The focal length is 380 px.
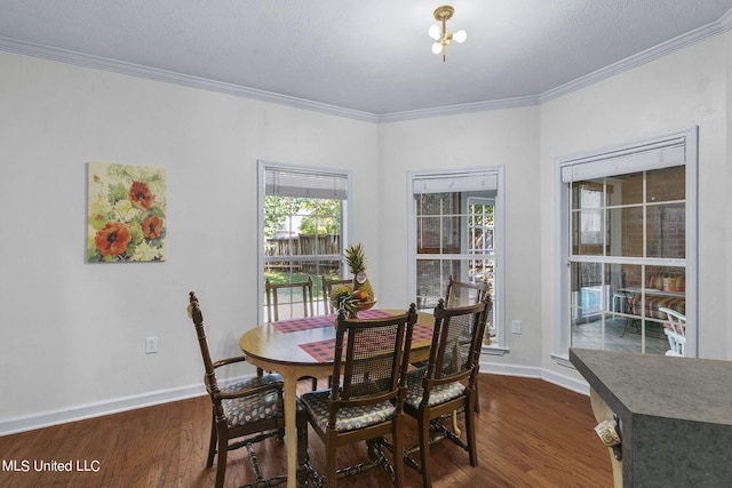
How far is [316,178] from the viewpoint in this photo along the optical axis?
3.80 metres

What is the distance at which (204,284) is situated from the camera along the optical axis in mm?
3238

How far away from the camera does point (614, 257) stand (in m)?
3.14

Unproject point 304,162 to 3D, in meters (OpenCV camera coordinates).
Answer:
(-0.60, -0.80, 3.72)

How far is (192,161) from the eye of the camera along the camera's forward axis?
319 cm

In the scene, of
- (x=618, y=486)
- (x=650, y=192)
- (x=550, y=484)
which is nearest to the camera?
(x=618, y=486)

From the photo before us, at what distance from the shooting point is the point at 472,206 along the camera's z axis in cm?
393

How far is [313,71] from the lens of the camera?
3.05 metres

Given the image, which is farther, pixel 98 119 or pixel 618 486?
pixel 98 119

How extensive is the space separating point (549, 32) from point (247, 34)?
1991mm

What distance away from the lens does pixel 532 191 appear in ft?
11.9

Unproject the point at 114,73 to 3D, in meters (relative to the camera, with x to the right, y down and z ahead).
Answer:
(-1.91, -1.30, 2.89)

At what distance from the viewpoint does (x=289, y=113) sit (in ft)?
11.9

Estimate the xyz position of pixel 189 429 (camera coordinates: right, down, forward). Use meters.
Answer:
(-1.23, 1.29, 2.63)

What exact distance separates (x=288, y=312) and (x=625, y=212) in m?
3.03

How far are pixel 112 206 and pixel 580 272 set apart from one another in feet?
12.9

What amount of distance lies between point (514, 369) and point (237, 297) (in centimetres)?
271

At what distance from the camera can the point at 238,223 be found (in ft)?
11.1

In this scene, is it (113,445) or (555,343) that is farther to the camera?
(555,343)

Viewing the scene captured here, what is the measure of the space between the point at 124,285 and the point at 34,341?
642 mm

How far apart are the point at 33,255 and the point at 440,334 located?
2.83 m

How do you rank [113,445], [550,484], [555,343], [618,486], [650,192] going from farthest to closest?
[555,343] > [650,192] > [113,445] > [550,484] > [618,486]
